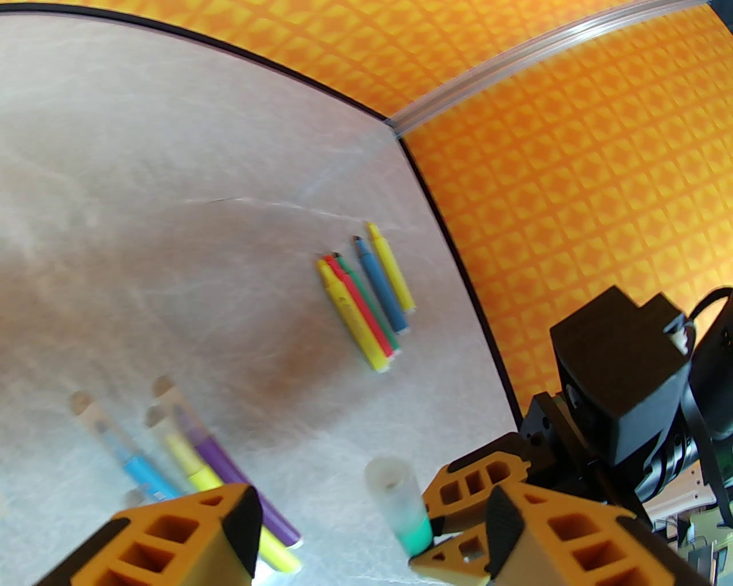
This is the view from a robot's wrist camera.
(1) How far away does the point at column 324, row 566 sit from the point where this was shot, in mm? Answer in JSON.
Solution: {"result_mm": 236}
(2) Say the depth of the point at column 541, row 494. Report lengths in mm. Answer in JSON.
Solution: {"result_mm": 77}
(3) Estimate the distance between the camera and the uncapped pens at column 363, row 305. Report lengths in mm. Answer in JSON.
Solution: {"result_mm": 375}
(4) how far away is the point at column 271, row 137 from the camera in this shot
Report lengths in mm. Answer in JSON.
Solution: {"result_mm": 381}
(5) Determine whether the point at column 515, row 369 is located at a distance greater than 400 millimetres from the camera. Answer in JSON.
Solution: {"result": true}
(6) Measure the uncapped pens at column 363, row 305 to the point at column 390, row 83, straight line. Report lengths in mm. Answer in JSON.
Solution: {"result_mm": 494}
(7) What distance is the point at column 489, row 372 from the camera at, in mm? Answer in JSON.
Solution: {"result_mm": 638}
